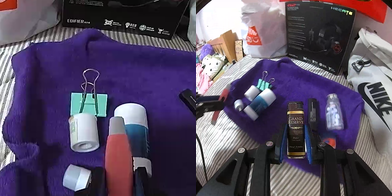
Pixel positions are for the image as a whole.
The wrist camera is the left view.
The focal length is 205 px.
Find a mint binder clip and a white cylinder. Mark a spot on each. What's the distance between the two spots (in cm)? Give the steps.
Mint binder clip: pixel (89, 103), depth ≈ 22.8 cm
White cylinder: pixel (84, 132), depth ≈ 19.5 cm
Offset across the image ≈ 3.1 cm
Depth offset = 22.8 - 19.5 = 3.3 cm
Total distance = sqrt(offset across the image^2 + depth offset^2) = sqrt(3.1^2 + 3.3^2) = 4.5 cm
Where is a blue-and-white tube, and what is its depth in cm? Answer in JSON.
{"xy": [137, 129], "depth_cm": 19.9}
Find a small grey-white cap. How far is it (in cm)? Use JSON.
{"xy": [77, 176], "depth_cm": 17.5}
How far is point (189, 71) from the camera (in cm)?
30.8
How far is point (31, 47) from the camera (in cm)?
23.5
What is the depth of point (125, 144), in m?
0.124
